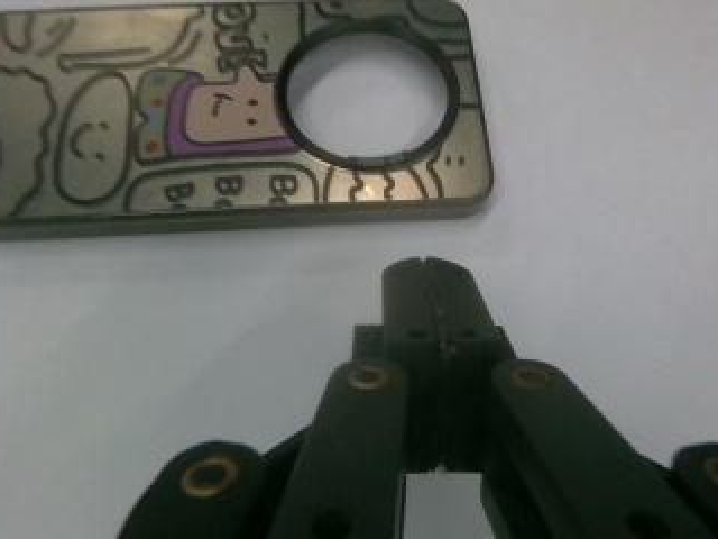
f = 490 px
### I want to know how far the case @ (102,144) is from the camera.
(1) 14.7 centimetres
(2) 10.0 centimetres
(1)

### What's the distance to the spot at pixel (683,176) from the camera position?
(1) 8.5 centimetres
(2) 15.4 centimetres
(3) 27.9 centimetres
(2)

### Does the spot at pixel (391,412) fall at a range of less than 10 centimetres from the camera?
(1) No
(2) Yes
(2)

